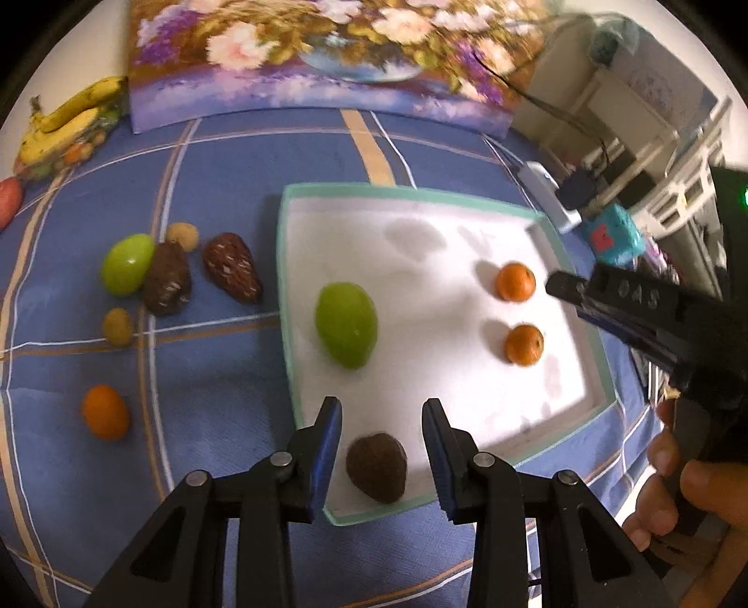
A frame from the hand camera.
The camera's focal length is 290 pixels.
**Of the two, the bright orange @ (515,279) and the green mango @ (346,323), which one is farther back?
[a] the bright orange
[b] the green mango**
a

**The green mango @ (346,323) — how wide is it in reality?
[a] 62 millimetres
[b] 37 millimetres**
b

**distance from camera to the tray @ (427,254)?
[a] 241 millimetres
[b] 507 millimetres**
a

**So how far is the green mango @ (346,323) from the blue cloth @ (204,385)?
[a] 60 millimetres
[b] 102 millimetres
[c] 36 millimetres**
b

